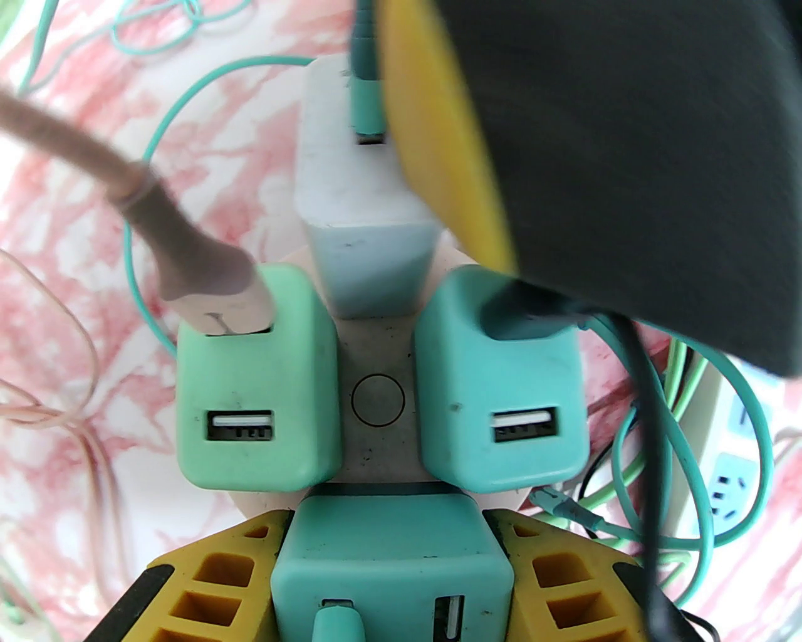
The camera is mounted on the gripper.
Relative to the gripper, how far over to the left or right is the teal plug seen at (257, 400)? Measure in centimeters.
1.6 cm left

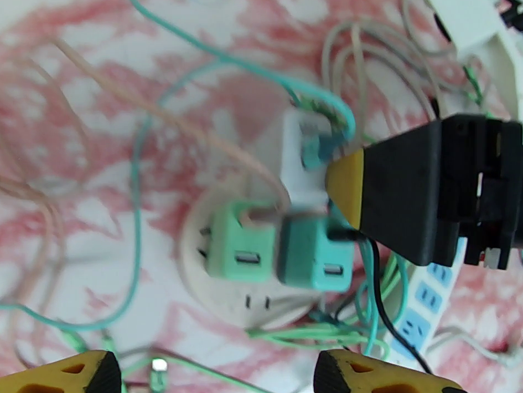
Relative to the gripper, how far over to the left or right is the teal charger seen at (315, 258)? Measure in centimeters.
6.0 cm right

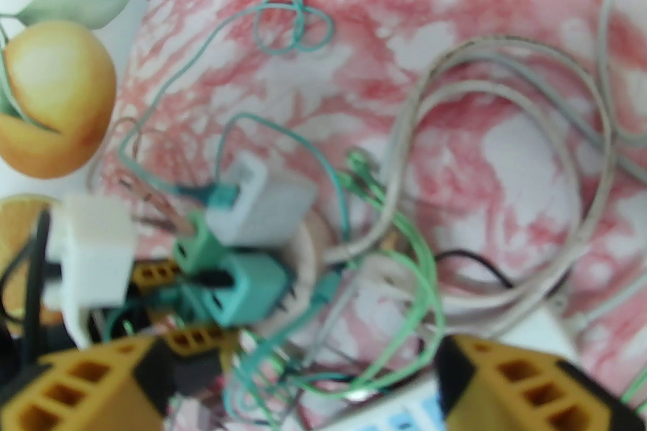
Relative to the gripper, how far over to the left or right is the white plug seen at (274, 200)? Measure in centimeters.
1.8 cm left

